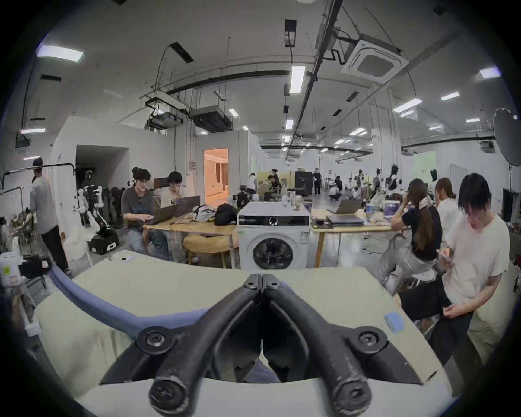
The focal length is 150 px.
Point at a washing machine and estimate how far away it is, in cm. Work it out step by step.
Location: (273, 232)
Edge pixels: (238, 236), (308, 237)
Apparent size = sqrt((308 - 238)**2 + (237 - 236)**2) = 70 px
True size ~ 57.1 cm
Distance = focal length * true size / apparent size = 150 * 57.1 / 70 = 122.4 cm
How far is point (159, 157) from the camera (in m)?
4.76
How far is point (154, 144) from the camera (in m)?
4.42
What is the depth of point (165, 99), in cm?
284.6
